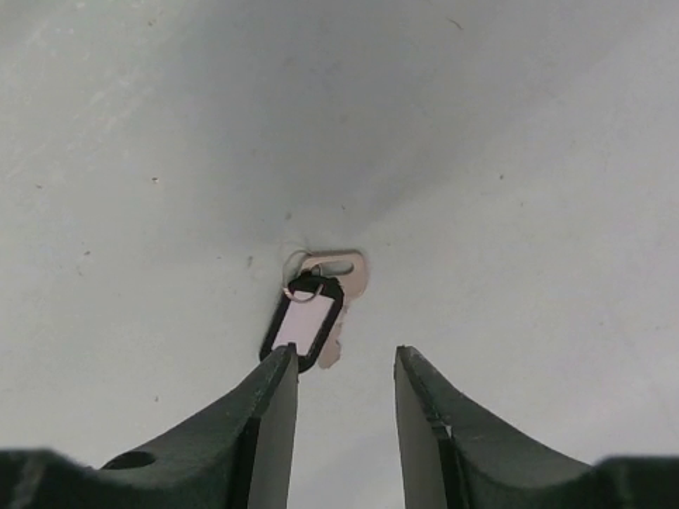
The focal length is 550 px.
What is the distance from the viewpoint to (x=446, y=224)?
190mm

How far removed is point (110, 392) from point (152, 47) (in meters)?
0.127

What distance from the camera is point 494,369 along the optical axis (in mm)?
235

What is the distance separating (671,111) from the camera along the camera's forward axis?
182 mm

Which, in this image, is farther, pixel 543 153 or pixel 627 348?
pixel 627 348

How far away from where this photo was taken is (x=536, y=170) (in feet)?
0.609

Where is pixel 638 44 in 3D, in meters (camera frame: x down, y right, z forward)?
(-0.064, 0.091, 0.168)

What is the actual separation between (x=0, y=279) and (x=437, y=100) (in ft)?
0.477

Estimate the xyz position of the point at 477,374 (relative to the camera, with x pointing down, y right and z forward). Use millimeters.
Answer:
(52, 60, 235)

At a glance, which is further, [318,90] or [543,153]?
[543,153]

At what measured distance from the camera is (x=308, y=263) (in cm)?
18.8

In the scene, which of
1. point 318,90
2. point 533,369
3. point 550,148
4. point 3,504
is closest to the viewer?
point 3,504

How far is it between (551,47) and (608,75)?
23 millimetres

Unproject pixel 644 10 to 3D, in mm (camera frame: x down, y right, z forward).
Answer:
(-72, 90, 163)

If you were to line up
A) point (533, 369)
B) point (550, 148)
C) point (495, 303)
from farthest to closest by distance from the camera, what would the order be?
1. point (533, 369)
2. point (495, 303)
3. point (550, 148)

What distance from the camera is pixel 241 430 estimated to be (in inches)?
3.34

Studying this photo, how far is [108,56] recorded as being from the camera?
144mm

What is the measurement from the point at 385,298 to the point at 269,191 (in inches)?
2.40

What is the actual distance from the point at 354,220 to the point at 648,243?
4.69 inches

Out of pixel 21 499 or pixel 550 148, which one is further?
pixel 550 148

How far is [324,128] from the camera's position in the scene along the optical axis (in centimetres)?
16.5

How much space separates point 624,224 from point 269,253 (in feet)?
0.435

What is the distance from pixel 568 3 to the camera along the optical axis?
0.158 meters
